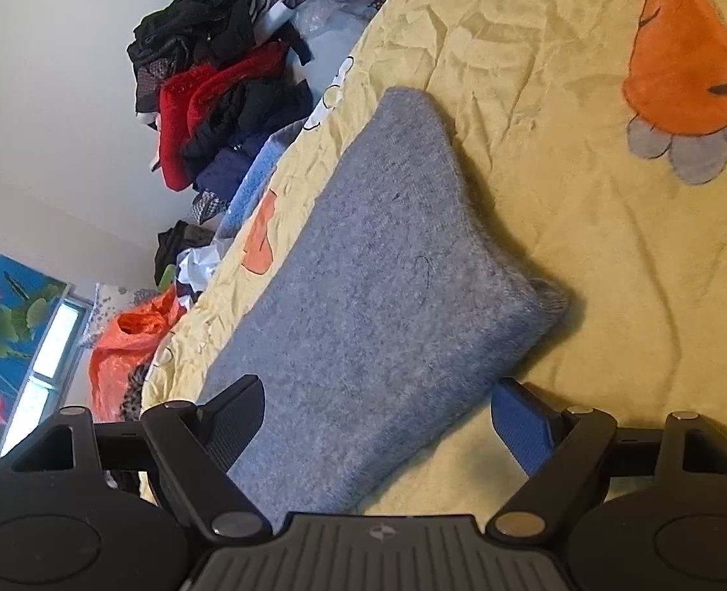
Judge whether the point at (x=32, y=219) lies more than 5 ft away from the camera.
yes
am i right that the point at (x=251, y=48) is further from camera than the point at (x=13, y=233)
no
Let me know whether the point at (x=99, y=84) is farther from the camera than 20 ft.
no
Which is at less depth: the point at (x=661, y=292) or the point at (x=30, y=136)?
point at (x=661, y=292)
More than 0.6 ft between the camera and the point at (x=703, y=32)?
no
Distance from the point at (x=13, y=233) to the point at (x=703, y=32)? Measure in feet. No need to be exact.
10
